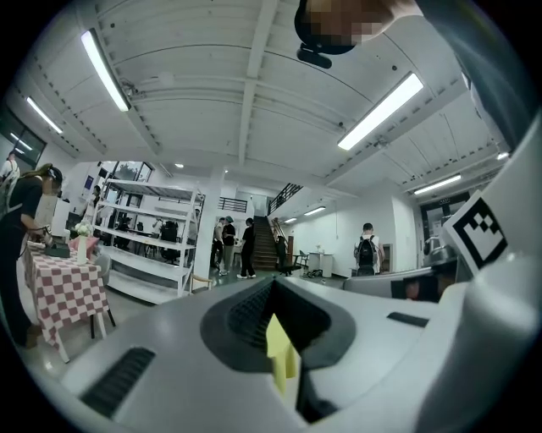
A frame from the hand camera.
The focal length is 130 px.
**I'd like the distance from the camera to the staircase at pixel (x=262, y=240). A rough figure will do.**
approximately 491 centimeters

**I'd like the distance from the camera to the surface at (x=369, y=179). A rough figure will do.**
approximately 259 centimeters

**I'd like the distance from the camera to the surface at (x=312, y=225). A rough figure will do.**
approximately 518 centimeters

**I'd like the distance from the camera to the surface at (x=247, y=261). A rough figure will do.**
approximately 298 centimeters

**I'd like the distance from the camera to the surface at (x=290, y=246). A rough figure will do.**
approximately 427 centimeters

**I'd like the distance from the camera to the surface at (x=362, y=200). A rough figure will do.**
approximately 313 centimeters

